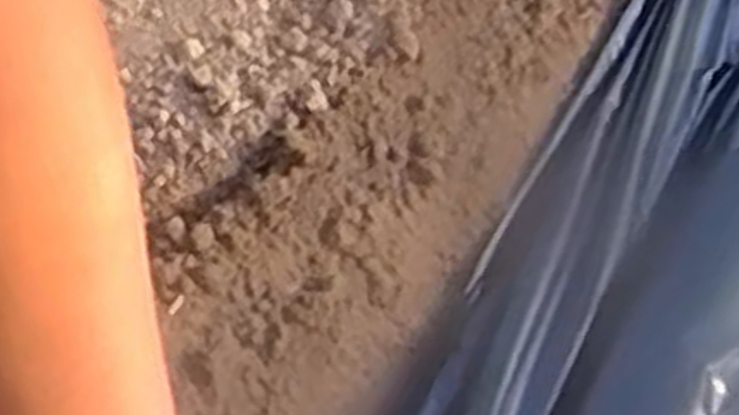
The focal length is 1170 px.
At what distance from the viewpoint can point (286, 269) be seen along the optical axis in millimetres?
521

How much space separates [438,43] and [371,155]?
84mm

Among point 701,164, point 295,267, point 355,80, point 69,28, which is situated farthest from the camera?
point 701,164

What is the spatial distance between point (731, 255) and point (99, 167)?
37.5 centimetres

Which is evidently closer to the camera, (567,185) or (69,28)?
(69,28)

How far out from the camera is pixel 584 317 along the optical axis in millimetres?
555

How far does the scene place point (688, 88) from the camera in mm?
684

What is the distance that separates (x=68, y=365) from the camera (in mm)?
327

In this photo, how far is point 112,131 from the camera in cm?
31.6

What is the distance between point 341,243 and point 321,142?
0.051 metres

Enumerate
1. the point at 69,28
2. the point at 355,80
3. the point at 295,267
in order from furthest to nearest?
the point at 355,80, the point at 295,267, the point at 69,28

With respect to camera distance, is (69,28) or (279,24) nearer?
(69,28)

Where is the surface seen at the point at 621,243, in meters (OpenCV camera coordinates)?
(0.127, 0.019, 0.594)

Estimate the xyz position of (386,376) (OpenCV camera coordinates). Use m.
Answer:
(0.008, 0.079, 0.541)

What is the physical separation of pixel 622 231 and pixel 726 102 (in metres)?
0.136

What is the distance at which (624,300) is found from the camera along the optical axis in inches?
22.14

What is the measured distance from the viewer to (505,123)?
2.043ft

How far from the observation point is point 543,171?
63.0cm

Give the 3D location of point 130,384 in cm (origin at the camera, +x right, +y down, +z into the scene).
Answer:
(-7.1, 5.3, 34.1)

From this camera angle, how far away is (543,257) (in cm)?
58.3

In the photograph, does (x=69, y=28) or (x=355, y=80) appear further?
(x=355, y=80)

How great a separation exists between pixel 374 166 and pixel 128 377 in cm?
24.9

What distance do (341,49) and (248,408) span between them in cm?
19.2
